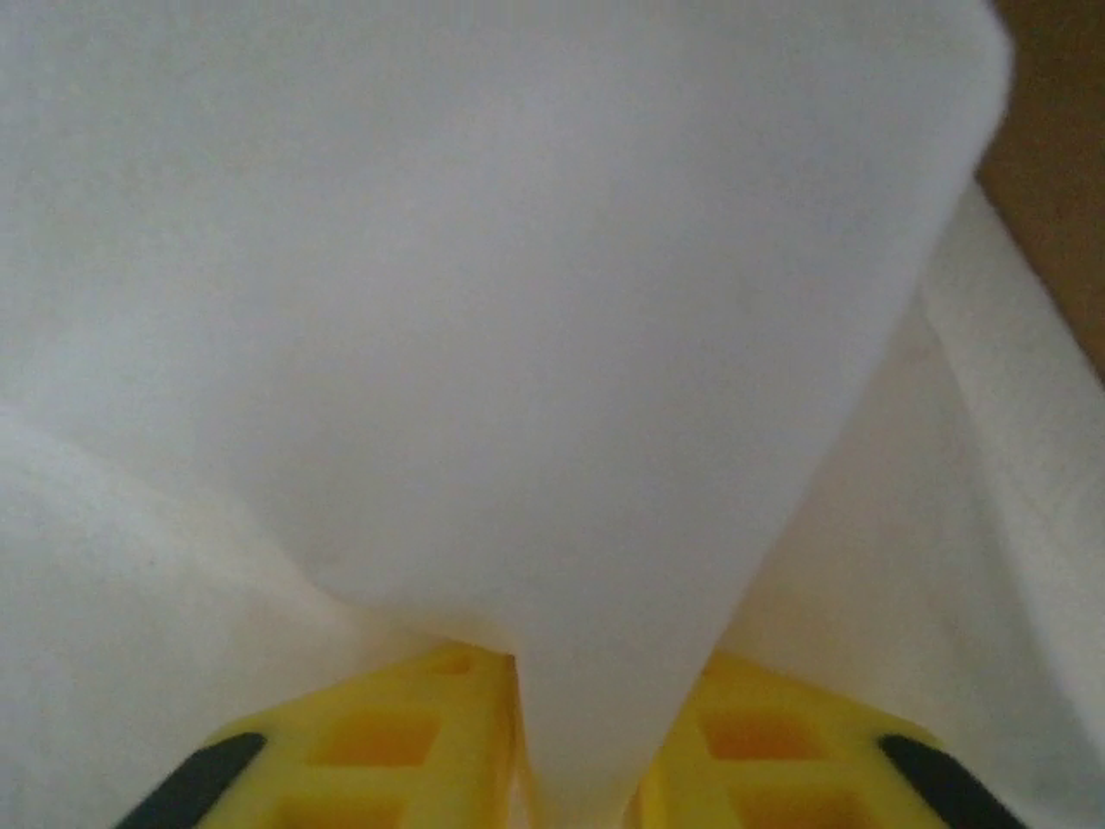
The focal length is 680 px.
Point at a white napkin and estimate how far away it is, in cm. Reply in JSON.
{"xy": [473, 320], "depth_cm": 8.8}
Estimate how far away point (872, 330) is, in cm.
8.2
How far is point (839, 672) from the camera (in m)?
0.085
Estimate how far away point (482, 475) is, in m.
0.088
